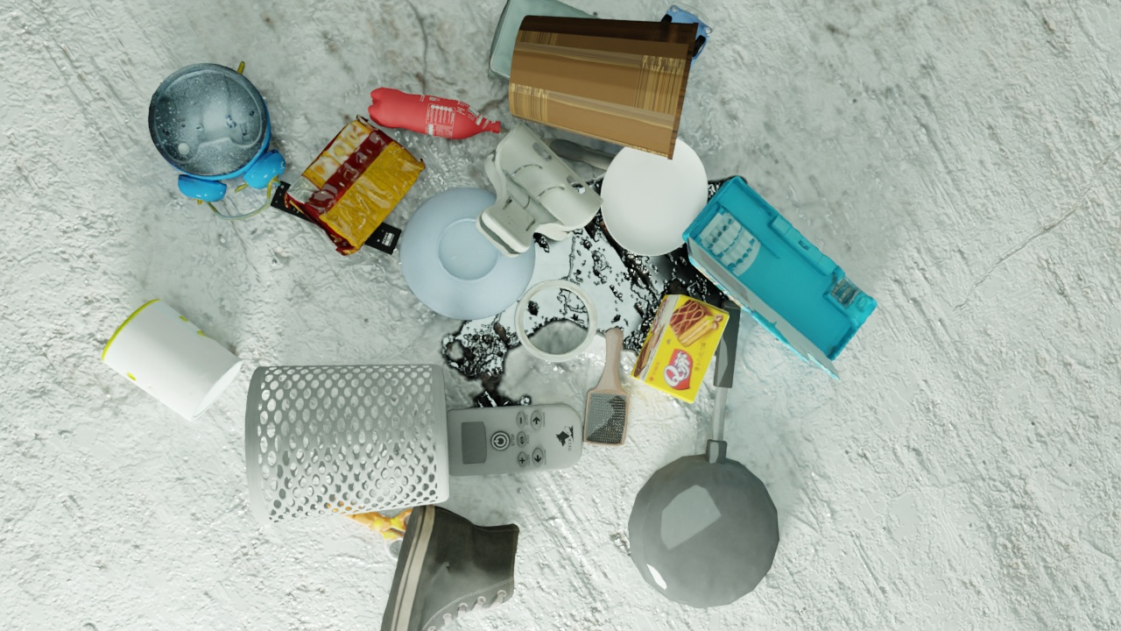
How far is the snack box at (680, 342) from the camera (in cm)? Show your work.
Opposite edges: (699, 300), (660, 391)
Physical size across the view ≈ 10.9 cm
Apparent size = √((699 - 660)² + (391 - 300)²) = 99 px
Focal length ≈ 800 px
Depth = focal length × physical size / apparent size = 800 × 10.9 / 99 = 88.1 cm
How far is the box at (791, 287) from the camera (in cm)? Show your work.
Opposite edges: (702, 208), (849, 340)
Physical size across the view ≈ 22.0 cm
Apparent size = √((849 - 702)² + (340 - 208)²) = 198 px
Depth = focal length × physical size / apparent size = 800 × 22.0 / 198 = 88.9 cm
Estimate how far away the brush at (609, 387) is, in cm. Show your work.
Opposite edges: (613, 327), (604, 445)
Physical size across the view ≈ 13.4 cm
Apparent size = √((613 - 604)² + (445 - 327)²) = 118 px
Depth = focal length × physical size / apparent size = 800 × 13.4 / 118 = 90.8 cm
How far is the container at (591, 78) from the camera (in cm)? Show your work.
Opposite edges: (508, 85), (687, 85)
Physical size across the view ≈ 17.9 cm
Apparent size = 687 - 508 = 179 px
Depth = focal length × physical size / apparent size = 800 × 17.9 / 179 = 80.0 cm
